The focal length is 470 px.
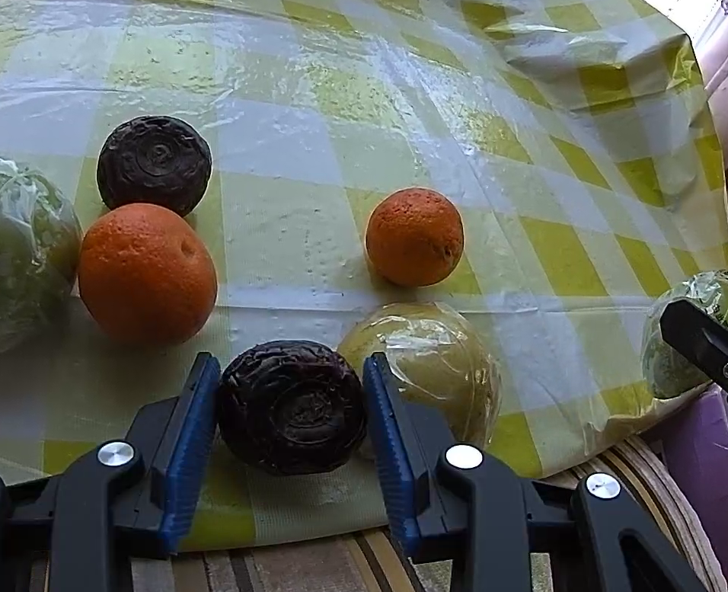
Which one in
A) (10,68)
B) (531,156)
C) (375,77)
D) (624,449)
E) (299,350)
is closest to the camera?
(299,350)

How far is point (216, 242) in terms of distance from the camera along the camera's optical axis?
0.535 ft

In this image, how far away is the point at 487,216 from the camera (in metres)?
0.25

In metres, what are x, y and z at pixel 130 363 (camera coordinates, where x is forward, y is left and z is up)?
(0.125, 0.068, -0.021)

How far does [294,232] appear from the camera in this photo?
0.18 meters

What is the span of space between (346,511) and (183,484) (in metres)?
0.07

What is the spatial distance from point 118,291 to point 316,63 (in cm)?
22.2

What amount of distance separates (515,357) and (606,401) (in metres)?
0.06

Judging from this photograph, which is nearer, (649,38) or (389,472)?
(389,472)

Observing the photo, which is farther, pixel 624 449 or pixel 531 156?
pixel 531 156

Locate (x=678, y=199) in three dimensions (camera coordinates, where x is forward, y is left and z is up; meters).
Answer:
(0.415, -0.342, 0.092)

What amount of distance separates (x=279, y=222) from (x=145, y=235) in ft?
0.25

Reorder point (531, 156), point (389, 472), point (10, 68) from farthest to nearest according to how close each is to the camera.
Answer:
point (531, 156) → point (10, 68) → point (389, 472)

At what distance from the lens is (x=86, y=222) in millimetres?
141

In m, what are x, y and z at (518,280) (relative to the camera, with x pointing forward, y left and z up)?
(0.229, -0.079, 0.007)

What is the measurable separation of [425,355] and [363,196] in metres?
0.10

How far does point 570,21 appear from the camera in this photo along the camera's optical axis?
0.45 meters

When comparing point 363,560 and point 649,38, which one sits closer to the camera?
point 363,560

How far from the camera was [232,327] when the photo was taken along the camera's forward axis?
0.484 feet

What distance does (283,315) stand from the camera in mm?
159

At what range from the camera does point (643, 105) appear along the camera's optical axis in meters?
0.42

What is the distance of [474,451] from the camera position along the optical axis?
3.22 inches

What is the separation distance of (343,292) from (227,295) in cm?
4.5
